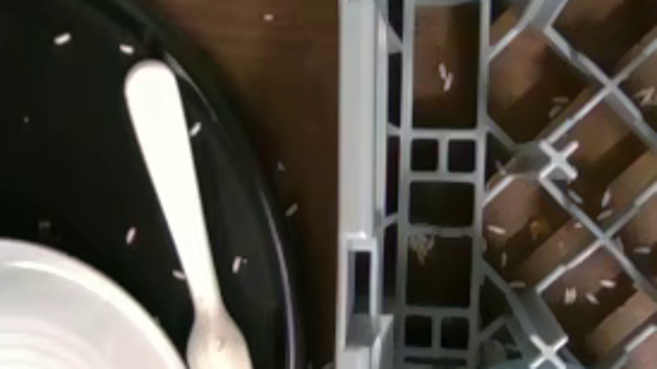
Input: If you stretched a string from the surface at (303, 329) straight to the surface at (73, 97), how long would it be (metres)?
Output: 0.137 m.
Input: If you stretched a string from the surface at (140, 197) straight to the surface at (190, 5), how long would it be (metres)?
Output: 0.082 m.
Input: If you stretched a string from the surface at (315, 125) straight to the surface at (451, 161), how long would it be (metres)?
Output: 0.057 m.
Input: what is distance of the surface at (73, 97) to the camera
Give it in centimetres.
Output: 32.6 cm.
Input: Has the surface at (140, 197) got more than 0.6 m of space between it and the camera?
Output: No.
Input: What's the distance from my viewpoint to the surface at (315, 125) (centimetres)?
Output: 31.7 cm.
